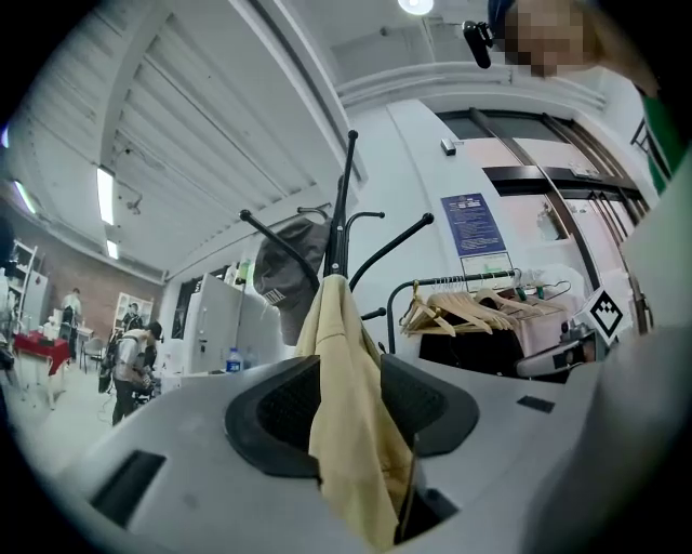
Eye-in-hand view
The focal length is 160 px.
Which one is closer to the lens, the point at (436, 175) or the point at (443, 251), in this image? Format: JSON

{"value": "point at (443, 251)"}

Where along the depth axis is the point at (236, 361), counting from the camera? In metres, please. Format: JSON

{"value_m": 0.597}

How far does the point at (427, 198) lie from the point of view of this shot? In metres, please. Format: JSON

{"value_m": 1.029}

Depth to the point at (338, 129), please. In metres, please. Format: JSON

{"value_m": 0.938}

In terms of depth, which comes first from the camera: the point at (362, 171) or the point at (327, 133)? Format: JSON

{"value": "point at (327, 133)"}

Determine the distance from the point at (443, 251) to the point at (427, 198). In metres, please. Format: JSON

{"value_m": 0.438}

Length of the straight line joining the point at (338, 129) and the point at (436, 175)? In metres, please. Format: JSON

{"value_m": 0.809}

